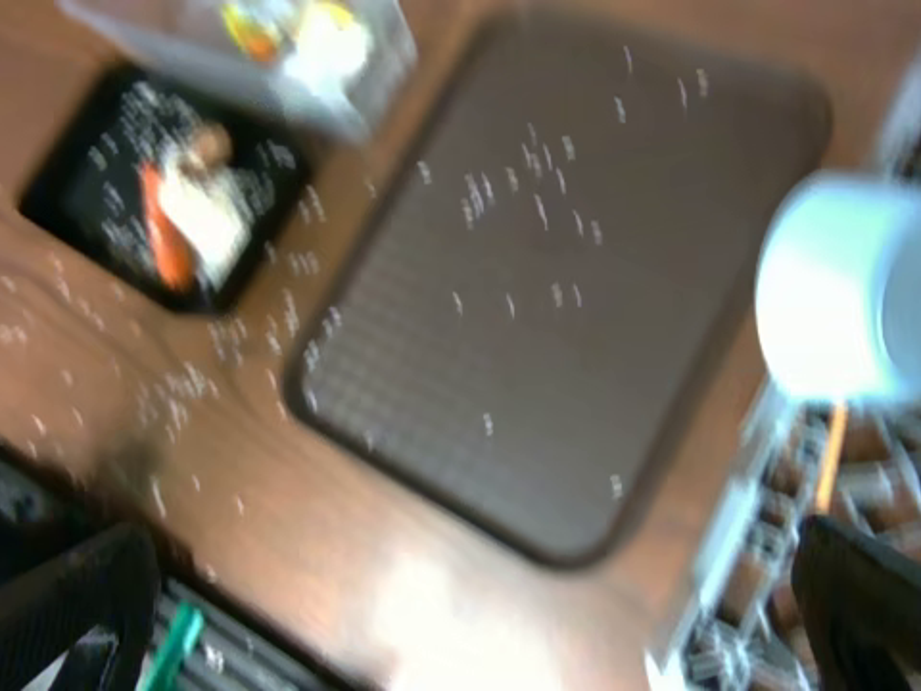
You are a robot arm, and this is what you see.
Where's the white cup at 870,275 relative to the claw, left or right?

right

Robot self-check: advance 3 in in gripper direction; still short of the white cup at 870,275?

Yes

